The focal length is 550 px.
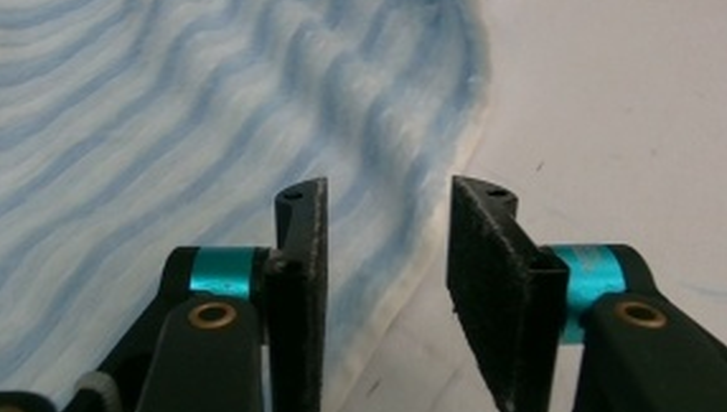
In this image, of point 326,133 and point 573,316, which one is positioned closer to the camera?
point 573,316

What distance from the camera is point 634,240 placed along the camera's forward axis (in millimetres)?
164

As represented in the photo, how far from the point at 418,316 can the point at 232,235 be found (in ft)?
0.18

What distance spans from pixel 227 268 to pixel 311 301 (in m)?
0.01

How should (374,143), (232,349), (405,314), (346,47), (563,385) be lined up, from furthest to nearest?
1. (346,47)
2. (374,143)
3. (405,314)
4. (563,385)
5. (232,349)

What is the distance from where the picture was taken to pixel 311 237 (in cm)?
8.3

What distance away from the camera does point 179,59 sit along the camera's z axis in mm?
188

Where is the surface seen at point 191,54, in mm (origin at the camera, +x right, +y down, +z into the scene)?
(-60, -53, 190)

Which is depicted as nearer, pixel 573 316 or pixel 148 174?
pixel 573 316

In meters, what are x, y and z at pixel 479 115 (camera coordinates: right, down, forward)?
(0.038, -0.030, 0.187)

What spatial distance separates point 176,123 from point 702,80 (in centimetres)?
18.8

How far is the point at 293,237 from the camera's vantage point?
0.08m

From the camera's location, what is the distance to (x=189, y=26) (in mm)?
198

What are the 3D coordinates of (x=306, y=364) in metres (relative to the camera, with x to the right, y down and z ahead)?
(-0.008, 0.023, 0.078)

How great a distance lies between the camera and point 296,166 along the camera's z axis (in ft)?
0.55

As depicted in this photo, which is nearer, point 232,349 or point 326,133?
point 232,349

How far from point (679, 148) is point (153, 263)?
0.17 metres

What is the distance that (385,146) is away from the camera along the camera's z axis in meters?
0.17

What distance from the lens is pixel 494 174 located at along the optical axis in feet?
0.57

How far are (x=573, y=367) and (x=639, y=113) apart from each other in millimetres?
107

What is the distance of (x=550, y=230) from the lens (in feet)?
0.54

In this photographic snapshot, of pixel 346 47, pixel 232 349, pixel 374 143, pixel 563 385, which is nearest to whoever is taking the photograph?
pixel 232 349

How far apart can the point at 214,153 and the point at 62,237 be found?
1.92 inches
